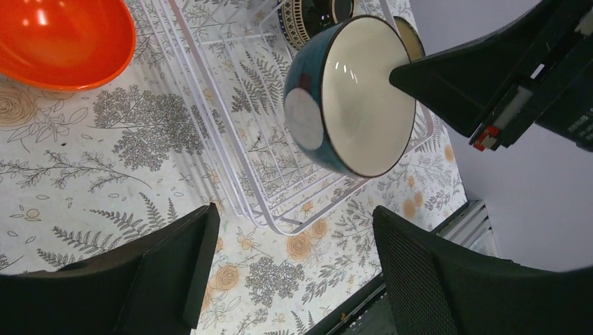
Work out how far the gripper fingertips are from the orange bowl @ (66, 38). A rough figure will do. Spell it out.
Twenty-six centimetres.
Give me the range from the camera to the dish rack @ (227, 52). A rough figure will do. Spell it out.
Thirty-eight centimetres.
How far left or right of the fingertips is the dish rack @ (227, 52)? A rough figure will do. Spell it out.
Nine centimetres left.
